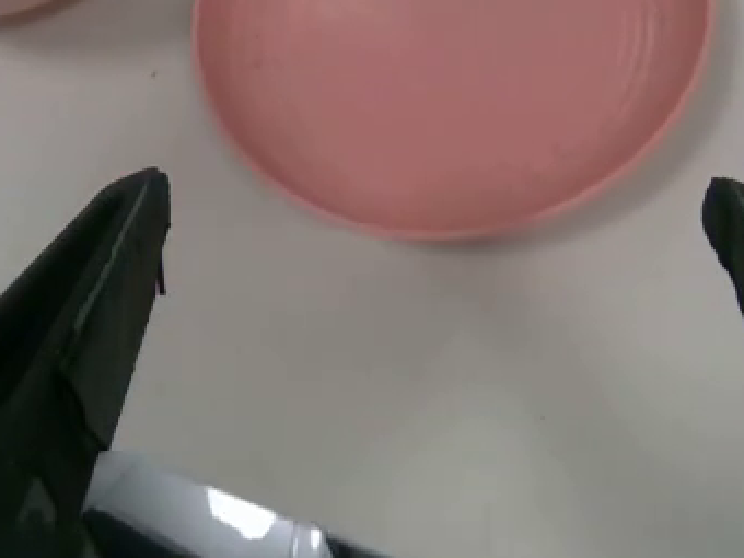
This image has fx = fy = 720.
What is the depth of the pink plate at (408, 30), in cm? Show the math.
Actual span ~ 18.2 cm
Edges: (195, 30), (707, 30)
Span in the image = 707 - 195 = 512 px
Distance from the camera = focal length * actual span / span in the image = 720 * 18.2 / 512 = 25.6 cm
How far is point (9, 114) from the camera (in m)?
0.285
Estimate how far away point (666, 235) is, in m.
0.243
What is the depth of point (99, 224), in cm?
10.7
